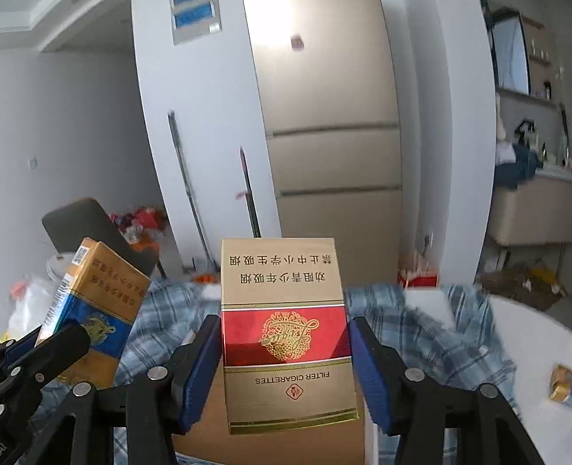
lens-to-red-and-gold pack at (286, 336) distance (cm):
10.6
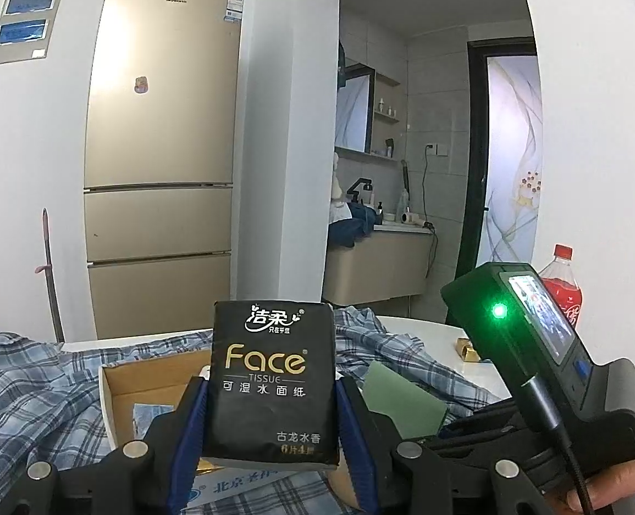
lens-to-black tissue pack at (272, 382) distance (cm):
10.9
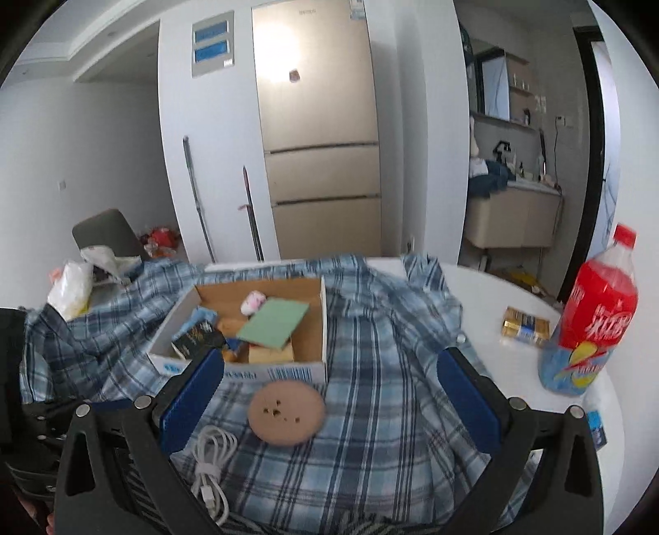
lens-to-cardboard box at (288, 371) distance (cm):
26.2
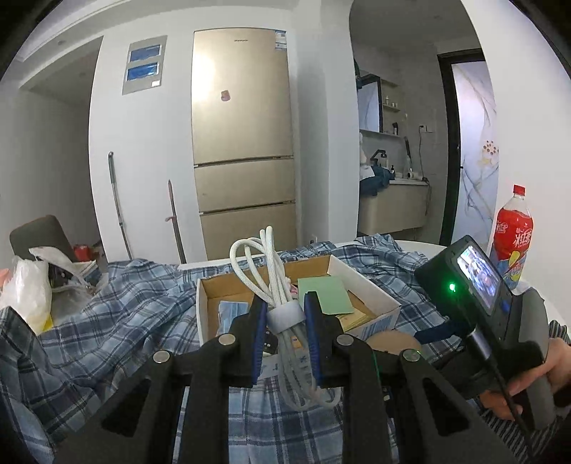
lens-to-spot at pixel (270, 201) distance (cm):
115.6
